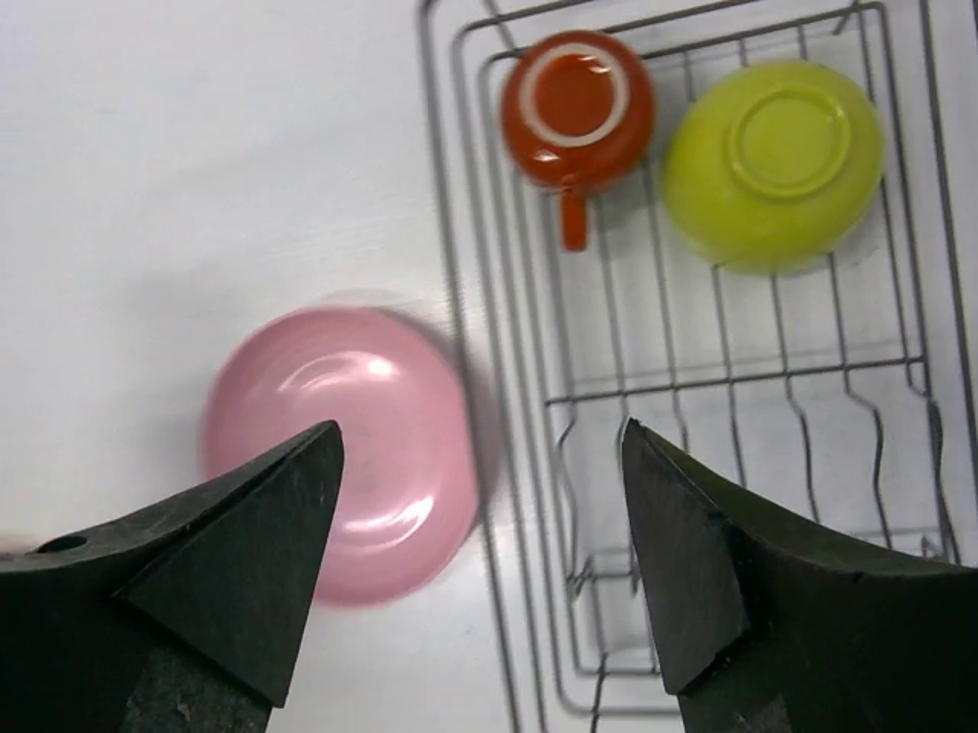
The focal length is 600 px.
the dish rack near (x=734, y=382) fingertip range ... 257 millimeters
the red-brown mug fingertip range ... 211 millimeters
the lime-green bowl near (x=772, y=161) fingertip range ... 219 millimeters
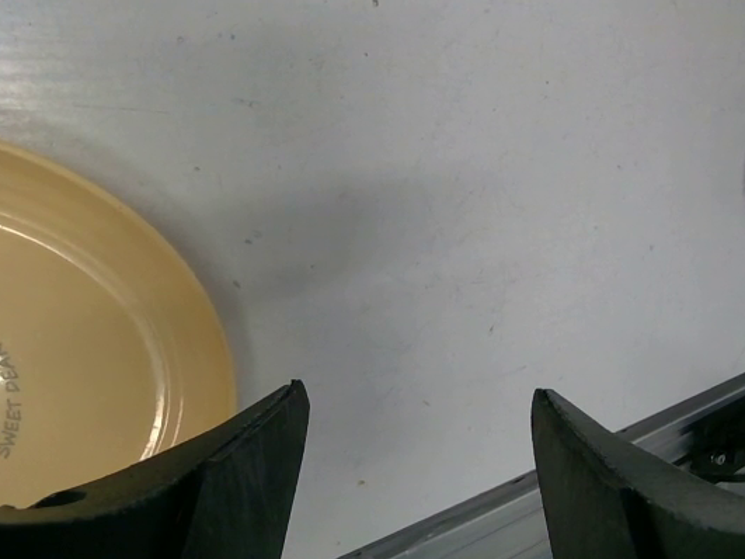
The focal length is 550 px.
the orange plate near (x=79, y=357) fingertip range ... 154 millimeters
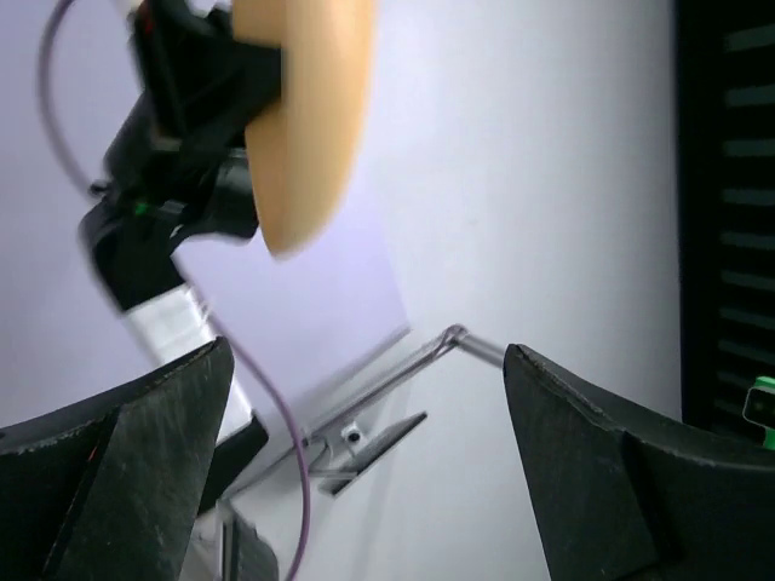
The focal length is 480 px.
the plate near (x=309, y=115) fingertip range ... 136 millimeters
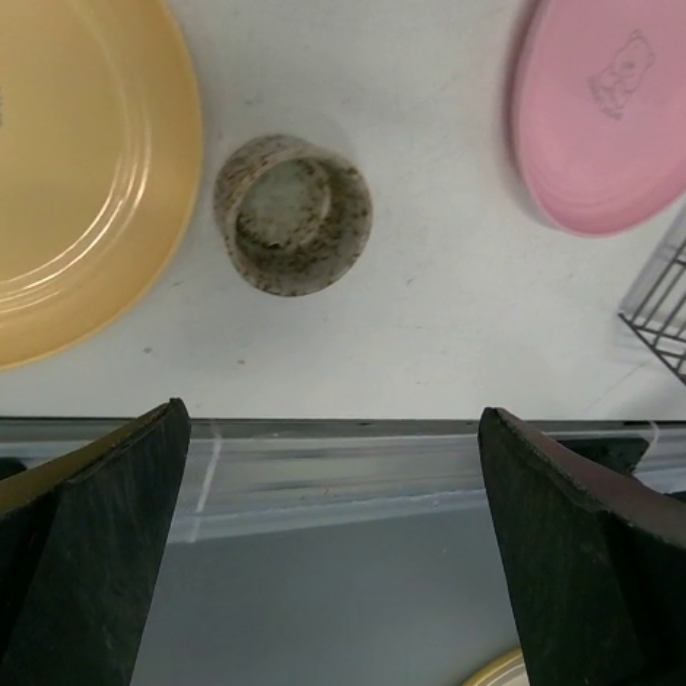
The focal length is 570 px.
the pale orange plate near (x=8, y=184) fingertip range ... 180 millimeters
